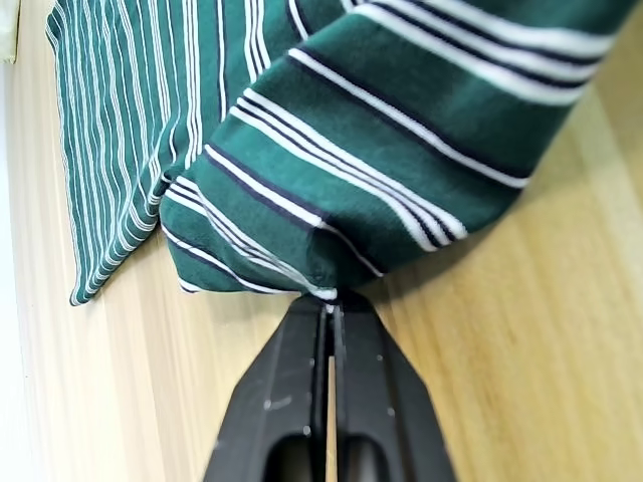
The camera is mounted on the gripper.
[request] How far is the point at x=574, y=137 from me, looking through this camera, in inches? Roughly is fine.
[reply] about 3 inches
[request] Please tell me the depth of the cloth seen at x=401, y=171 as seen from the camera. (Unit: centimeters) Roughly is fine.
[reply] about 8 centimeters
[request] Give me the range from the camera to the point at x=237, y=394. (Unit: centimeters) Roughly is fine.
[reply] about 6 centimeters
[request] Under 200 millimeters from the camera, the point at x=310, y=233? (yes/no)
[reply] yes
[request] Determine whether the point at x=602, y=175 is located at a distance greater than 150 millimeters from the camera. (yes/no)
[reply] no
